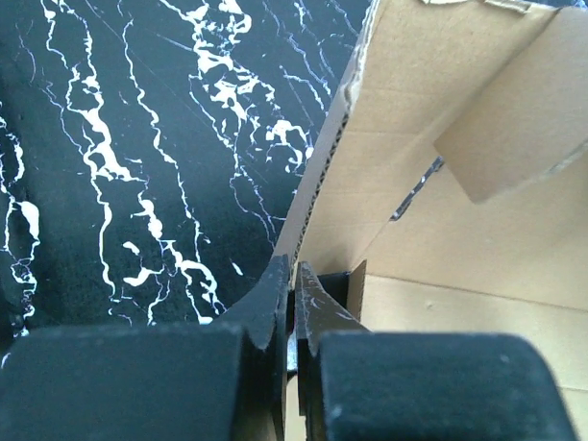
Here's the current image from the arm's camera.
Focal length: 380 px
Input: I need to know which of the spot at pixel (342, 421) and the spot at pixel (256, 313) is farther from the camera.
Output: The spot at pixel (256, 313)
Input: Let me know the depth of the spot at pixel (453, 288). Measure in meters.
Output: 0.261m
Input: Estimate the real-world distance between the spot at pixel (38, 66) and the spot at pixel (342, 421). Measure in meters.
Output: 0.333m
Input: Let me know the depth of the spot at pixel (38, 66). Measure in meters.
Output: 0.272m
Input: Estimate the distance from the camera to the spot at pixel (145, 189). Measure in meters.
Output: 0.257m
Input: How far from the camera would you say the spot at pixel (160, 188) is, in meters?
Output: 0.259m
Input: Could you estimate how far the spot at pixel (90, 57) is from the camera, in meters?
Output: 0.283m
